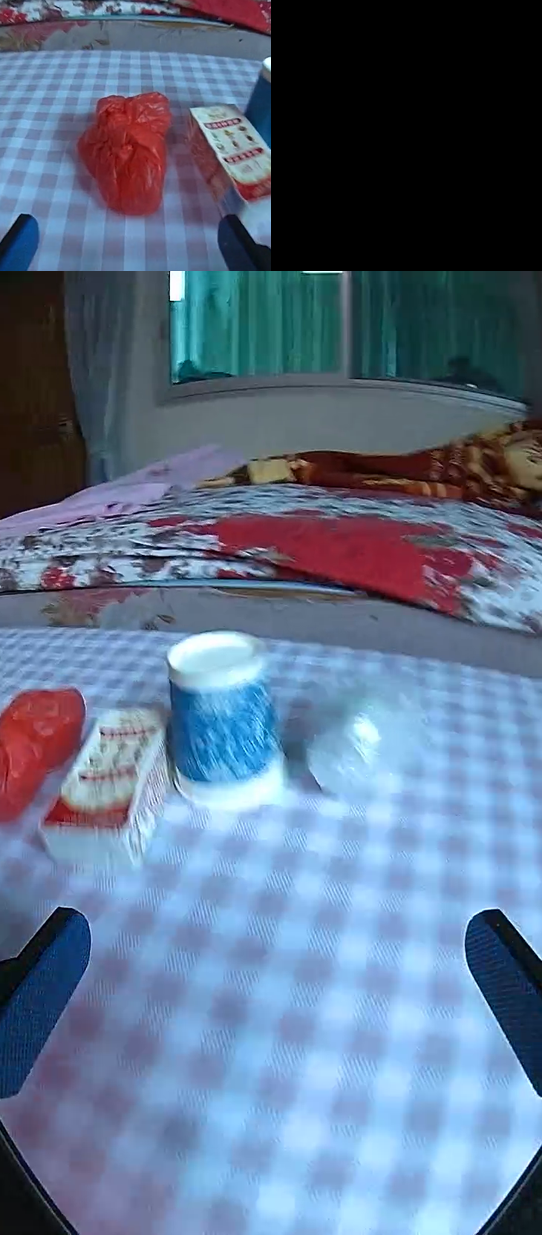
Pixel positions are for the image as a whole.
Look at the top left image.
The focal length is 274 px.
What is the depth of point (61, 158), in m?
0.241
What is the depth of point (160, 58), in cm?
38.8
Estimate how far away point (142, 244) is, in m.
0.180
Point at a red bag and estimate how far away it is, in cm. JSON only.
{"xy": [124, 151], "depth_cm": 18.9}
